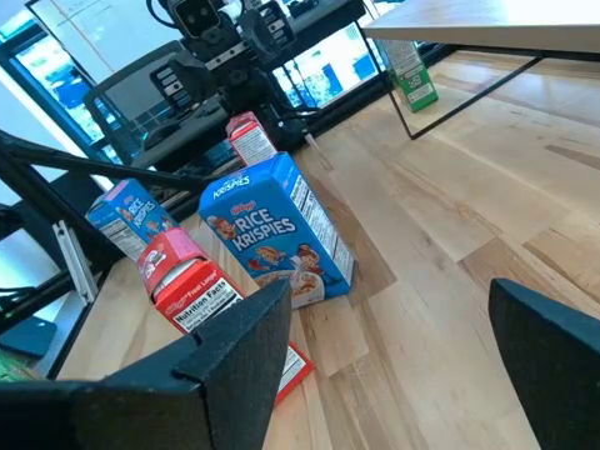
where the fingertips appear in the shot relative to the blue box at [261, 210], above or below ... Below
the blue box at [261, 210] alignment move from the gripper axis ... Left 8.2 cm, then down 4.0 cm
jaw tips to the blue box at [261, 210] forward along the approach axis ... 19.4 cm
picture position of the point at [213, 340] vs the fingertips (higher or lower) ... Lower
